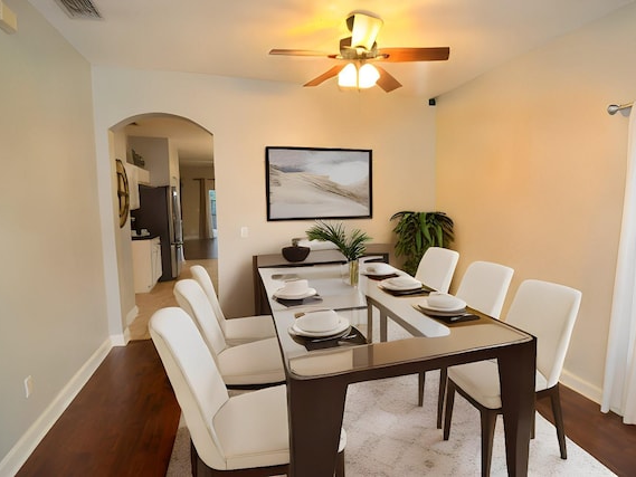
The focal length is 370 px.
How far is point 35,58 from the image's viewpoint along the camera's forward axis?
2.47 metres

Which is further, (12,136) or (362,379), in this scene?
(12,136)

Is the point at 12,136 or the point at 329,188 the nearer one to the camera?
the point at 12,136

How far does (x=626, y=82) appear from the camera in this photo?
2.31 meters

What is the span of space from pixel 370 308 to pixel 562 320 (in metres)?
0.94

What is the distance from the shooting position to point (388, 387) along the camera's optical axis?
277 cm

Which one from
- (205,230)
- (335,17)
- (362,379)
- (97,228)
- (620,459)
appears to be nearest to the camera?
(362,379)

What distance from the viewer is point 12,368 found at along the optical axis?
6.80 ft

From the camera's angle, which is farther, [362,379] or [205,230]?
[205,230]

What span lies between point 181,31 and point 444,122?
2.92m

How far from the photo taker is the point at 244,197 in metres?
3.95

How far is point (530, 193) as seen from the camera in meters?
3.08

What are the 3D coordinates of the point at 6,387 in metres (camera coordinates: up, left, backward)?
(-0.78, 1.63, -2.01)

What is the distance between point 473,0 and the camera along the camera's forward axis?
2.27 meters

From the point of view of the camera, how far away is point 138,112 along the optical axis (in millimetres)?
3590

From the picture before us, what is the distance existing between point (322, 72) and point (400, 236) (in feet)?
6.46

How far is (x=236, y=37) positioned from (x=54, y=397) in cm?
284

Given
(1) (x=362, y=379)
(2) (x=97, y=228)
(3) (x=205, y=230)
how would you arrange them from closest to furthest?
(1) (x=362, y=379) → (2) (x=97, y=228) → (3) (x=205, y=230)

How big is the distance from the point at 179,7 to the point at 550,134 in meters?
2.83

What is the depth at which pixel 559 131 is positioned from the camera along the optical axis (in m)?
2.78

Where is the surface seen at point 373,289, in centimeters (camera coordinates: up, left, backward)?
(-32, -35, -227)

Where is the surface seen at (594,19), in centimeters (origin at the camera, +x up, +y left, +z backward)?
(150, -189, -247)

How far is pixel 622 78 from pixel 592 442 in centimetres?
226
